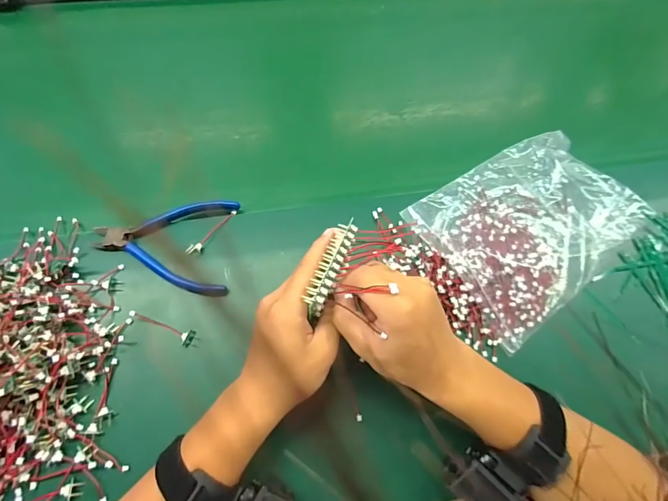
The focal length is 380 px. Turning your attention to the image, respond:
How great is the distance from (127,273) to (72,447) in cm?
15.4

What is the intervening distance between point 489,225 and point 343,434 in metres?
0.26

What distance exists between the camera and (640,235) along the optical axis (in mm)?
422

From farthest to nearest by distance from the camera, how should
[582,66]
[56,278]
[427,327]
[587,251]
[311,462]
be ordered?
[582,66] → [587,251] → [56,278] → [311,462] → [427,327]

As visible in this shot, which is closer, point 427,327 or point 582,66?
point 427,327

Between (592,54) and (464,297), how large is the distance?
3.366 ft

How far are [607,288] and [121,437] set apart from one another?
0.48 m

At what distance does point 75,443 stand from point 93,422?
19mm

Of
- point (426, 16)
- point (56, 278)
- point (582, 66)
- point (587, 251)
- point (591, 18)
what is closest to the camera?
point (56, 278)

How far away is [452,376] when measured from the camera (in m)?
0.28

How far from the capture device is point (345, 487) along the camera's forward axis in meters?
0.31

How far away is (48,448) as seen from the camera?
0.30 m

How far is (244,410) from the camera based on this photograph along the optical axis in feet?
0.89

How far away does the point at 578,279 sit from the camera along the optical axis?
0.39 metres

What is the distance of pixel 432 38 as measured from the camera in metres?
0.64

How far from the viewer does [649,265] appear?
1.334 feet

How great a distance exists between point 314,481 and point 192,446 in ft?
0.35

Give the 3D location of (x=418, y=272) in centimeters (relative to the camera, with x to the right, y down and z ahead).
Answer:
(8.7, 2.2, 38.7)

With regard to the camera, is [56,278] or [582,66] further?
[582,66]

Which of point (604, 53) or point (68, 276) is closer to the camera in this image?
point (68, 276)

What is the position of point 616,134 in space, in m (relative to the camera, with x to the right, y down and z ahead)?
(0.831, -0.341, 1.109)

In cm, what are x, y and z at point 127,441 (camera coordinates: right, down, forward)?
(-17.5, 16.1, 31.9)

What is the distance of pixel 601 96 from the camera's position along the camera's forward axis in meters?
1.06
